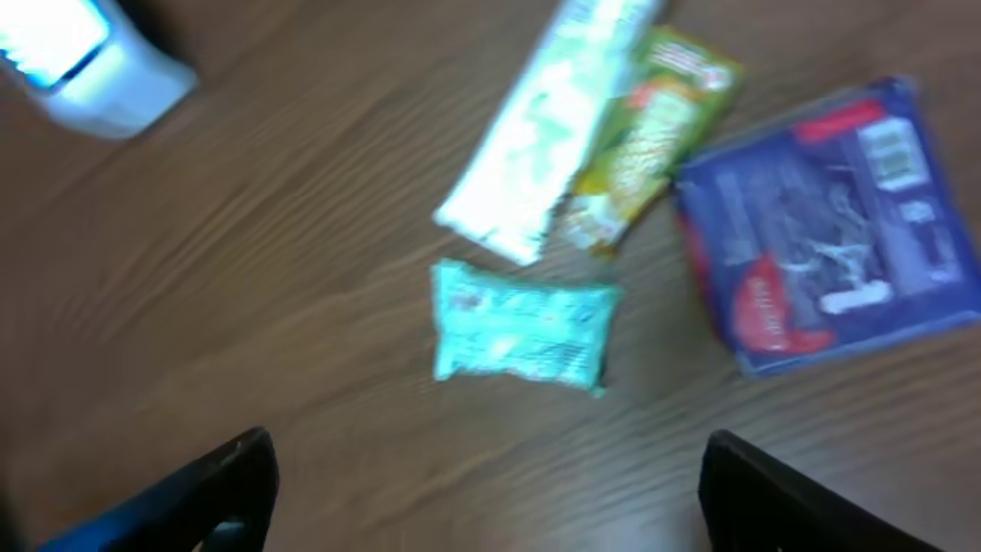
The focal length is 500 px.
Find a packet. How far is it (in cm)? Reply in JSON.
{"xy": [523, 328], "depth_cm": 34.2}
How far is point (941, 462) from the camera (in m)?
0.30
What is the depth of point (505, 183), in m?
0.33
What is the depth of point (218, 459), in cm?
7.7
